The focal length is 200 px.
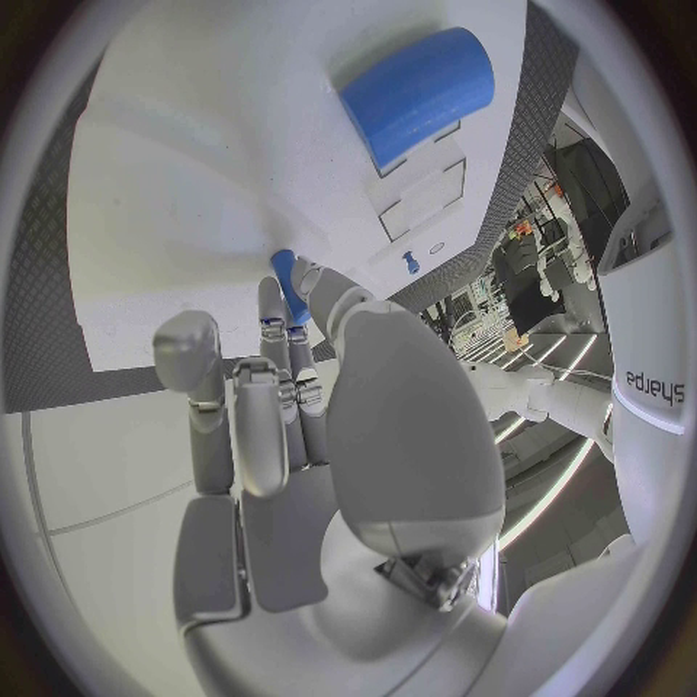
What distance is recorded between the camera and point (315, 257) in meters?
0.155

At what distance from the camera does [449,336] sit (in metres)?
0.748

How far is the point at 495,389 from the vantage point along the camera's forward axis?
0.371 m

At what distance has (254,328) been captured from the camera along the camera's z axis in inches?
8.90

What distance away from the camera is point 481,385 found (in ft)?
1.251
